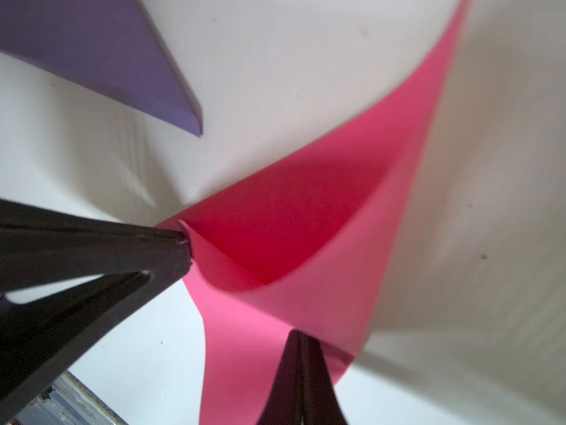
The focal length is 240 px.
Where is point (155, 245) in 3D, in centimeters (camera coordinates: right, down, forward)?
(-4.6, 1.1, 9.0)

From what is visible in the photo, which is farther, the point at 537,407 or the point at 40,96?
the point at 40,96

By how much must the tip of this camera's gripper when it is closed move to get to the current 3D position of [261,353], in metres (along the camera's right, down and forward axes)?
(-0.017, 0.010, 0.014)

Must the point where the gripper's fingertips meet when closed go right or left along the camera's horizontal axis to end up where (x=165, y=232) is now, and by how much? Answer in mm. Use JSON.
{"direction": "left", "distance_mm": 53}

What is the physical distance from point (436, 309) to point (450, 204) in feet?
0.102

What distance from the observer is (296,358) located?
7.9cm

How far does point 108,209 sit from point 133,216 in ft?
0.053

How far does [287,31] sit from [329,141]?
28mm

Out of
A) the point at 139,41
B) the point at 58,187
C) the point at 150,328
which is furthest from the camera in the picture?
the point at 150,328

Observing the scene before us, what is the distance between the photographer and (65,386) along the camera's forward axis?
29.1 centimetres

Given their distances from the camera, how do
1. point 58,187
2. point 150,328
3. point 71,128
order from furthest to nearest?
point 150,328 → point 58,187 → point 71,128

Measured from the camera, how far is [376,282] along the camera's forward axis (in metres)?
0.074

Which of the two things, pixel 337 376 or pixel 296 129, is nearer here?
pixel 296 129

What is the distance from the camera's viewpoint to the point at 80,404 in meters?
0.289

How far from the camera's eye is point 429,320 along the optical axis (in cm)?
7.1

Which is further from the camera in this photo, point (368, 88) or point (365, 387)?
point (365, 387)

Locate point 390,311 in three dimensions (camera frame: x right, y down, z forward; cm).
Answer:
(3.5, 3.0, 7.6)

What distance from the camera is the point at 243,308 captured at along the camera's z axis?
104 millimetres

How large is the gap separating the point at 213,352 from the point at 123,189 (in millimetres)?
87

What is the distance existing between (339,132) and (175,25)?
0.191 ft

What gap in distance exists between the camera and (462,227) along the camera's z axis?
5.9cm

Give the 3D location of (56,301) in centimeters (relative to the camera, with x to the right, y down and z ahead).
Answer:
(-7.8, 2.9, 8.8)

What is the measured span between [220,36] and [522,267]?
0.098 metres

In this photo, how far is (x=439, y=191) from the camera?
0.191ft

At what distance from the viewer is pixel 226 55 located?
0.069 metres

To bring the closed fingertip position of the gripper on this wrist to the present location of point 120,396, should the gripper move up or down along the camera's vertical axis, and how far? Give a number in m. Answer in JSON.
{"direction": "down", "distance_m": 0.105}

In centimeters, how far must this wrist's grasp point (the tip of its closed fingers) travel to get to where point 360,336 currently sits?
2.5
